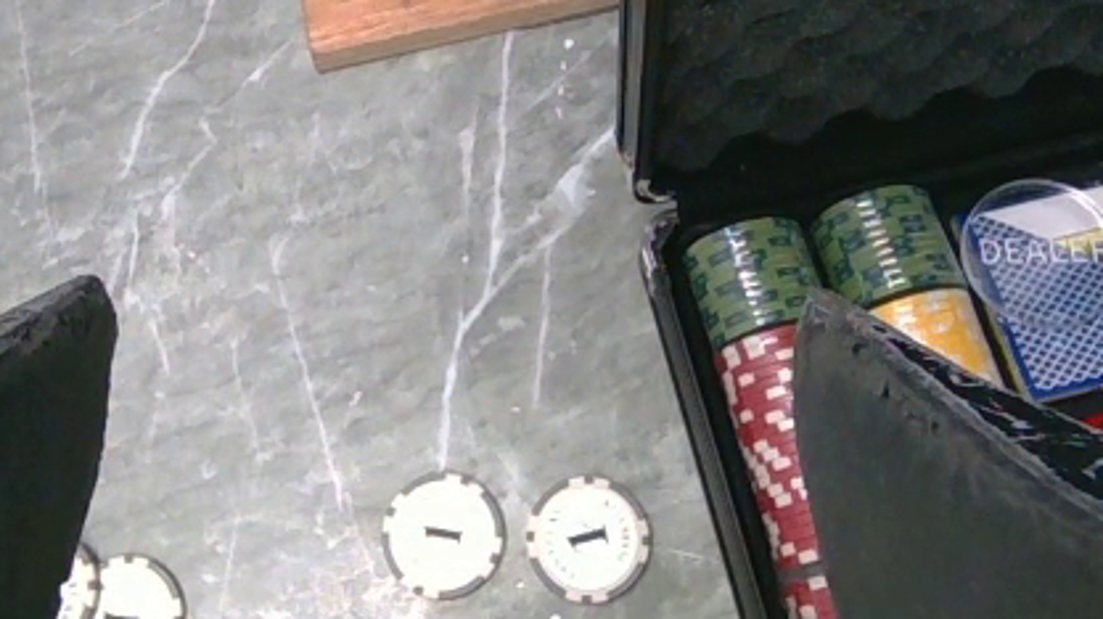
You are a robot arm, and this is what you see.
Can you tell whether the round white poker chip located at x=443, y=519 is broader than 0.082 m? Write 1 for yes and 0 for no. 0
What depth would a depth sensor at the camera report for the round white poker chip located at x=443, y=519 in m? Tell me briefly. Roughly 0.377 m from the viewpoint.
